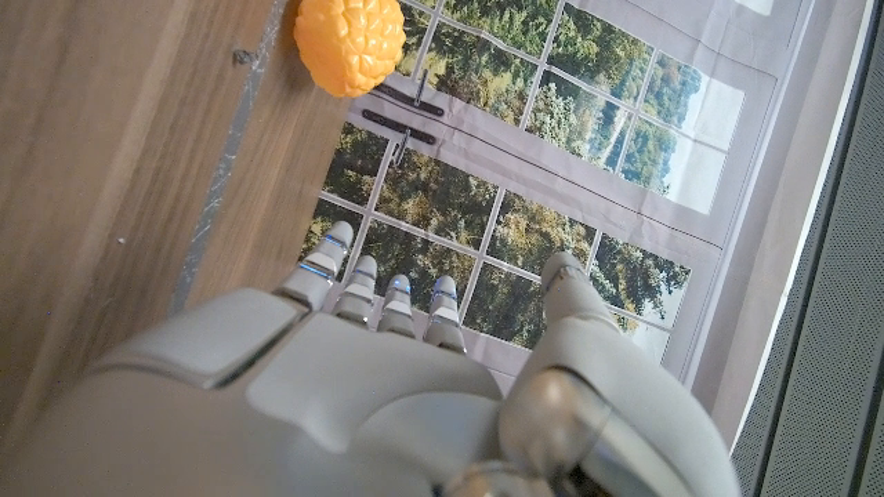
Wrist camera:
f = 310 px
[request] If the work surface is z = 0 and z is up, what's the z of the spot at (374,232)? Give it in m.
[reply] 0.097 m
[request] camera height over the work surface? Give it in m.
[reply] 0.141 m
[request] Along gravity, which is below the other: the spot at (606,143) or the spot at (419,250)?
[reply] the spot at (419,250)
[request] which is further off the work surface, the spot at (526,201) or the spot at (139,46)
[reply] the spot at (526,201)
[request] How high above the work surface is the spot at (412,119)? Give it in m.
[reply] 0.099 m
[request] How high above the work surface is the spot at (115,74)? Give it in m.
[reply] 0.000 m
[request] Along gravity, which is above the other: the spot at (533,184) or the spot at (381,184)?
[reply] the spot at (533,184)
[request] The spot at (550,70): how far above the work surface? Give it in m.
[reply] 0.297 m
